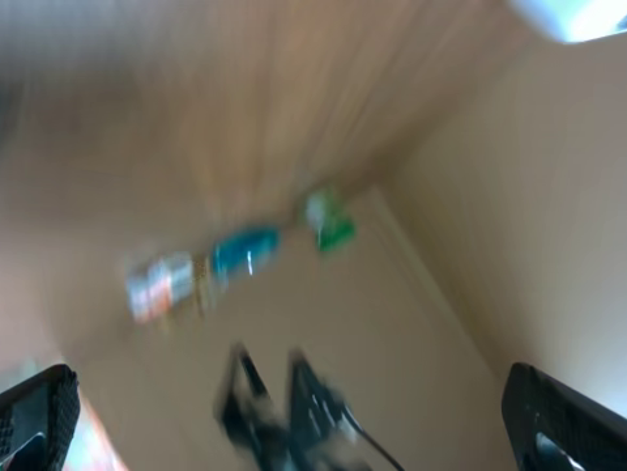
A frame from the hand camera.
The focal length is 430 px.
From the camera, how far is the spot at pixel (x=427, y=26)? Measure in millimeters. 281
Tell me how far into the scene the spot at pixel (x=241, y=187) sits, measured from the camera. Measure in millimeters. 384
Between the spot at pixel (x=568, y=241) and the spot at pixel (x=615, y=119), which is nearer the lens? spot at pixel (x=615, y=119)
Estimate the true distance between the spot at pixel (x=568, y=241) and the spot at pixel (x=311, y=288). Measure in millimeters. 503
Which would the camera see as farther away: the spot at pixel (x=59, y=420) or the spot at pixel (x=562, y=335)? spot at pixel (x=562, y=335)
